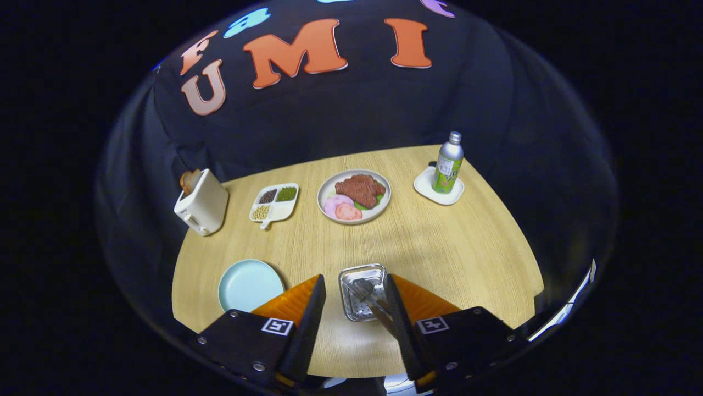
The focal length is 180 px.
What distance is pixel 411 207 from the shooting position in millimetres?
464

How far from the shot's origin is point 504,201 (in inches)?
31.17

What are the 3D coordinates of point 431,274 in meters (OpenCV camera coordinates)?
(0.155, 0.164, 0.324)

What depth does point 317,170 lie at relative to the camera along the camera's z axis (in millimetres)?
661

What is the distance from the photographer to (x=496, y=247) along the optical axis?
33.1 cm

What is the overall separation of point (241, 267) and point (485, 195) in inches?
28.55

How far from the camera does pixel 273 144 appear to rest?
71.4 centimetres

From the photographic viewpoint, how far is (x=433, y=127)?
64.7cm

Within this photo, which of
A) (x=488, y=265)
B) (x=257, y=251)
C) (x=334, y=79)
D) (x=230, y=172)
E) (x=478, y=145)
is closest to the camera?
(x=488, y=265)

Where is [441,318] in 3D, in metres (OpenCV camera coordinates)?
(0.043, 0.065, 0.064)

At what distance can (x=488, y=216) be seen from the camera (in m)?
0.397

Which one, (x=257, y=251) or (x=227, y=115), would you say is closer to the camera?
(x=257, y=251)

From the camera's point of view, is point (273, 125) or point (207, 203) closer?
point (207, 203)

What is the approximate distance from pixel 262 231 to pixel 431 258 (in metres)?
0.461

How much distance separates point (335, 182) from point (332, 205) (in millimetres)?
110

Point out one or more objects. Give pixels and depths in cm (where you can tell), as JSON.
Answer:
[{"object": "white toaster", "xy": [200, 202]}, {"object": "round wooden table", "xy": [439, 247], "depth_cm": 36.6}, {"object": "metal bottle", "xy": [448, 163], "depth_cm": 38.3}, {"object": "pale blue plate", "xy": [248, 285], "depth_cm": 34.0}, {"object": "silver wire cutlery holder", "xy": [345, 291]}, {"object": "white coaster", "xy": [446, 199], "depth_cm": 45.6}]

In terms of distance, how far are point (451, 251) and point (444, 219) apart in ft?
0.335

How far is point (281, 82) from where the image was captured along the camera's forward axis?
18.14 inches
